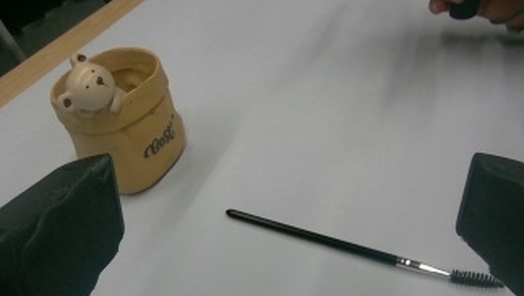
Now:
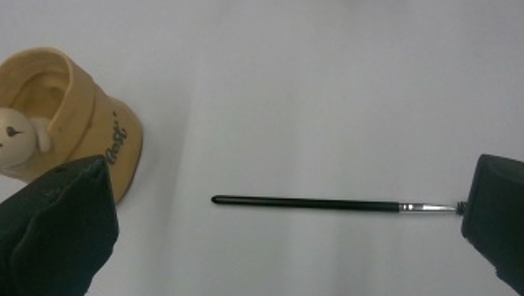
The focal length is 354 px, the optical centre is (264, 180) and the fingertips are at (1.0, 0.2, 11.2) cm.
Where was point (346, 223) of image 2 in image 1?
[346, 264]
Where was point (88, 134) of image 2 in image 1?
[148, 117]
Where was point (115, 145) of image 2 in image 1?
[163, 140]
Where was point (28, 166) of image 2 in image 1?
[93, 119]
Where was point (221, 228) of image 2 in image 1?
[227, 239]
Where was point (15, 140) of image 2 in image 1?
[99, 88]
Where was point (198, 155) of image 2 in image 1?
[226, 175]
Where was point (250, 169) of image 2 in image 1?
[269, 197]
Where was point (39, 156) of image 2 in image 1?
[106, 114]
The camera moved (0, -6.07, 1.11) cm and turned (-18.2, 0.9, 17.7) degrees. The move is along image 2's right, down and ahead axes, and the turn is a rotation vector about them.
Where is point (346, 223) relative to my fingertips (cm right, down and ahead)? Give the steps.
Match in image 1: (346, 264)
Lens distortion: small
Corrected for the turn = (346, 264) rotated by (18.2, -0.9, -17.7) degrees = (343, 124)
Disparity in y = 124 − 223 = -99 px
Pixels from centre = 124 − 180 = -56 px
Depth = (focal length × move down − pixels from centre × move ahead) ÷ disparity = (354 × (-6.07) − (-56) × 1.11) ÷ (-99) = (-2148.78 − (-62.16)) ÷ (-99) = -2086.62 ÷ (-99) = 21.1 cm
Right of the camera = (x − centre x) × depth ÷ focal length = (346 − 264) × 21.1 ÷ 354 = 4.9 cm
Down from the camera = (y − centre y) × depth ÷ focal length = (223 − 180) × 21.1 ÷ 354 = 2.6 cm
Offset = (right, down, depth) − fingertips = (4.9, 2.6, 21.1) − (1.0, 0.2, 11.2) = (3.9, 2.4, 9.9) cm
Would the fingertips close on that exact spot? no
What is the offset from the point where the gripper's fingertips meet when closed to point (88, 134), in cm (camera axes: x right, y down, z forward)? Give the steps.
Match in image 1: (148, 117)
Lens distortion: small
Corrected for the turn = (148, 117) rotated by (18.2, -0.9, -17.7) degrees = (97, 37)
Disparity in y = 37 − 134 = -97 px
Pixels from centre = 37 − 180 = -143 px
Depth = (focal length × move down − pixels from centre × move ahead) ÷ disparity = (354 × (-6.07) − (-143) × 1.11) ÷ (-97) = (-2148.78 − (-158.73)) ÷ (-97) = -1990.05 ÷ (-97) = 20.5 cm
Right of the camera = (x − centre x) × depth ÷ focal length = (88 − 264) × 20.5 ÷ 354 = -10.2 cm
Down from the camera = (y − centre y) × depth ÷ focal length = (134 − 180) × 20.5 ÷ 354 = -2.7 cm
Offset = (right, down, depth) − fingertips = (-10.2, -2.7, 20.5) − (1.0, 0.2, 11.2) = (-11.2, -2.9, 9.3) cm
Would the fingertips close on that exact spot? no
